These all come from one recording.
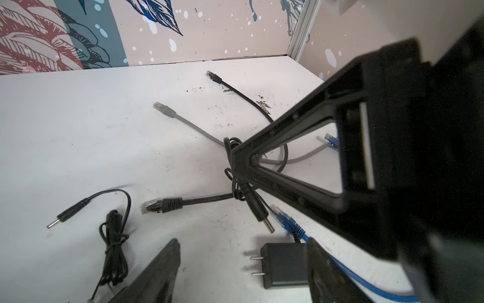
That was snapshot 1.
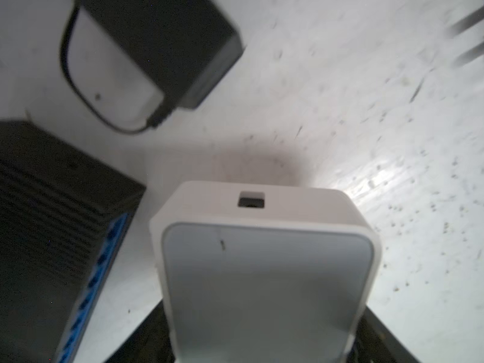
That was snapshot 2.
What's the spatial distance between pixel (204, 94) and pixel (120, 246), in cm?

9.0 cm

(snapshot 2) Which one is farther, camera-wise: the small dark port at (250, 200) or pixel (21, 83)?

pixel (21, 83)

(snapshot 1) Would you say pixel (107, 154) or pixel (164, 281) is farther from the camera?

pixel (107, 154)

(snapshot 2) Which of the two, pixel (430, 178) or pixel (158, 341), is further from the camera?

pixel (430, 178)

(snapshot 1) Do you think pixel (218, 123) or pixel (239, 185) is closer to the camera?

pixel (239, 185)

